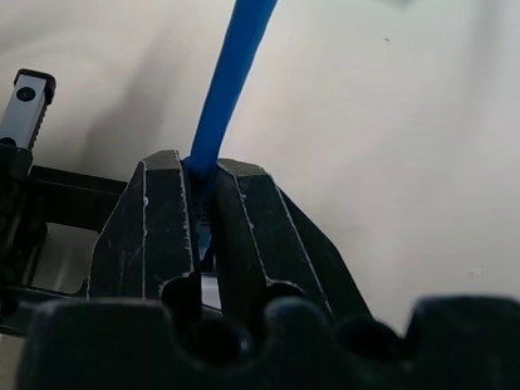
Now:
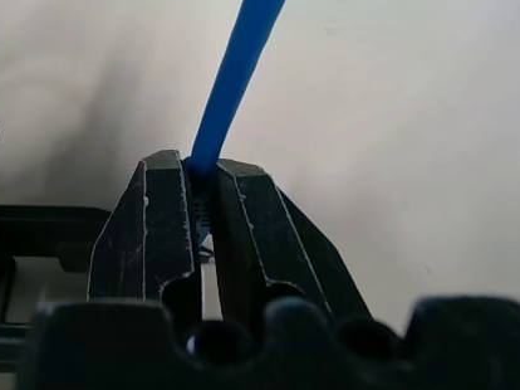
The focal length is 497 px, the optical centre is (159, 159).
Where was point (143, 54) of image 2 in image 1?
[195, 37]
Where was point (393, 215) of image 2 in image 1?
[434, 231]
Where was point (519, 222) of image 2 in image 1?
out of view
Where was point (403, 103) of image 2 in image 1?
[453, 124]
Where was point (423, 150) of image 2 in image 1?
[468, 172]
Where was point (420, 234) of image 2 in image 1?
[458, 253]
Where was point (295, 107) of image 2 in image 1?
[345, 112]
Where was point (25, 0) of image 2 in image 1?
out of view
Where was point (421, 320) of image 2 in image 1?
on the gripper
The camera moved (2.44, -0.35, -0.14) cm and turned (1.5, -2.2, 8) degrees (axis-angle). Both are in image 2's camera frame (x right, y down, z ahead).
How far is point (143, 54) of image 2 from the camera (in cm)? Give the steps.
Same point in image 1: (195, 37)
Lens distortion: small
With the camera's turn undone = (195, 37) rotated by (-1.5, 2.2, -8) degrees = (198, 45)
Shift in x = 198 - 143 = 55 px
Pixels from centre = 198 - 159 = 39 px
Depth = (focal length * move right - pixels from centre * move ahead) / shift = (497 * 2.44 - 39 * (-0.14)) / 55 = (1212.68 - (-5.46)) / 55 = 1218.14 / 55 = 22.1 cm
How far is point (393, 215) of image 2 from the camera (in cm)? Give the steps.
Same point in image 1: (434, 231)
Lens distortion: small
With the camera's turn undone = (434, 231) rotated by (-1.5, 2.2, -8) degrees = (469, 205)
Shift in x = 469 - 393 = 76 px
Pixels from centre = 469 - 159 = 310 px
Depth = (focal length * move right - pixels from centre * move ahead) / shift = (497 * 2.44 - 310 * (-0.14)) / 76 = (1212.68 - (-43.4)) / 76 = 1256.08 / 76 = 16.5 cm
